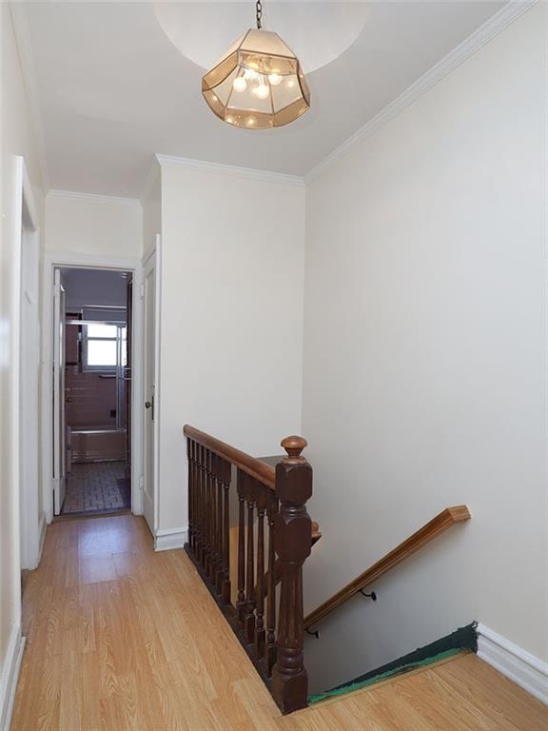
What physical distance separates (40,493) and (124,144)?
2.42 m

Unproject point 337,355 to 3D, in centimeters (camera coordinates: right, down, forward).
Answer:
(42, -7, 301)

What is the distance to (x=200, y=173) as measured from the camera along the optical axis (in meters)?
3.15

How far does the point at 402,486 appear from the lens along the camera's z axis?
2.37m

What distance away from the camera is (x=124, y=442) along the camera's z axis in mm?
6254

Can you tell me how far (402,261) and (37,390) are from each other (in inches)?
95.9

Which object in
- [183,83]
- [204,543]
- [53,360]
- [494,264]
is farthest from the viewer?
[53,360]

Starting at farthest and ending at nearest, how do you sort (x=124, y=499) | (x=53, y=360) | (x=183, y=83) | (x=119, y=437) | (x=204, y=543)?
(x=119, y=437), (x=124, y=499), (x=53, y=360), (x=204, y=543), (x=183, y=83)

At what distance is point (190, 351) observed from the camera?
315 centimetres

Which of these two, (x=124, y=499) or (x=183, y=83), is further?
(x=124, y=499)

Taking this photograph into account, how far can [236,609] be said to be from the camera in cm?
227

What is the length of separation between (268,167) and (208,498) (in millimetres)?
2259

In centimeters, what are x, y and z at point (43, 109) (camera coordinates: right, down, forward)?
(-122, -135, 243)

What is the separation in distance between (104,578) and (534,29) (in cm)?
331

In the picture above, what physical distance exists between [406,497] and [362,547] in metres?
0.58

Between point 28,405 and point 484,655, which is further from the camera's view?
point 28,405

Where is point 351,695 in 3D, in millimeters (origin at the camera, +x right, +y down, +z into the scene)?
(289, 1228, 1709)

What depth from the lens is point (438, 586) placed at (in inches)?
84.2

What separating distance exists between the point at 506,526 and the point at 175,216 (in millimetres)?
2615

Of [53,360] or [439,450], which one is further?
[53,360]

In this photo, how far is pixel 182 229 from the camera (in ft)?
10.2

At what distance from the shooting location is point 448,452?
2.08m

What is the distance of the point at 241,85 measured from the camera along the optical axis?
166cm
